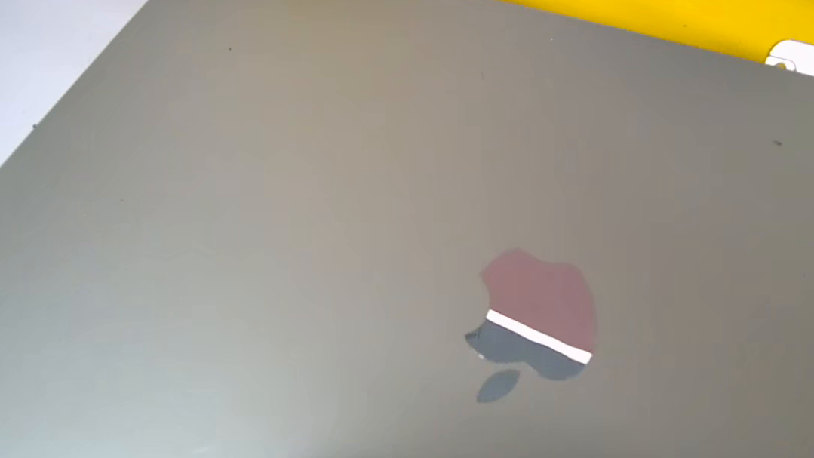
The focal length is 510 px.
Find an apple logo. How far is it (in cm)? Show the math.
Location: (540, 326)
Edges: (489, 300), (595, 332)
Apparent span = sqrt((595 - 489)**2 + (332 - 300)**2) = 111 px
Real span ~ 2.6 cm
Distance from the camera = focal length * real span / apparent span = 510 * 2.6 / 111 = 11.9 cm
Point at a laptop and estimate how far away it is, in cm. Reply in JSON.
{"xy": [454, 285], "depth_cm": 12.2}
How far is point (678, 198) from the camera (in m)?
0.134
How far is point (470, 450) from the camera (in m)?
0.105
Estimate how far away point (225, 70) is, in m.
0.152
